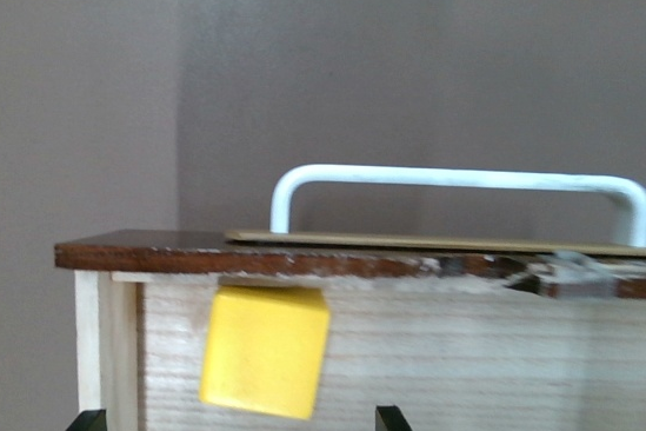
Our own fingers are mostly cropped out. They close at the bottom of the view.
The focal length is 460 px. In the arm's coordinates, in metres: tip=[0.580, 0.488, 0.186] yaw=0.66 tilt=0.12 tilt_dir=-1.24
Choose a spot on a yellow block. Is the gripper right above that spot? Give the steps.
Yellow block: pixel (267, 331)
Spot straight below the gripper: (247, 387)
Error right in the image ~ 0.008 m
Error up in the image ~ 0.024 m
Image right, in the arm's axes = (cos(yaw), sin(yaw)) = (cos(0.66), sin(0.66)) = (0.790, 0.613)
Image up, in the arm's axes = (-sin(yaw), cos(yaw)) = (-0.613, 0.790)
Move = error right * image right + error up * image up = 0.008 * (0.790, 0.613) + 0.024 * (-0.613, 0.790) = (-0.008, 0.024) m
Goal = tip + move = (0.580, 0.488) + (-0.008, 0.024) = (0.572, 0.512) m
Length of the move = sqrt((-0.008)**2 + 0.024**2) = 0.025 m
Lined up (within 0.02 m)? 0.025 >= 0.02, so no
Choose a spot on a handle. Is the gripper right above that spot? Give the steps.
Handle: pixel (628, 194)
Spot straight below the gripper: (247, 387)
Error right in the image ~ 0.157 m
Error up in the image ~ 0.074 m
Image right, in the arm's axes = (cos(yaw), sin(yaw)) = (cos(0.66), sin(0.66)) = (0.790, 0.613)
Image up, in the arm's axes = (-sin(yaw), cos(yaw)) = (-0.613, 0.790)
Move = error right * image right + error up * image up = 0.157 * (0.790, 0.613) + 0.074 * (-0.613, 0.790) = (0.079, 0.155) m
Goal = tip + move = (0.580, 0.488) + (0.079, 0.155) = (0.659, 0.643) m
Length of the move = sqrt(0.079**2 + 0.155**2) = 0.174 m
Lined up (within 0.02 m)? 0.174 >= 0.02, so no
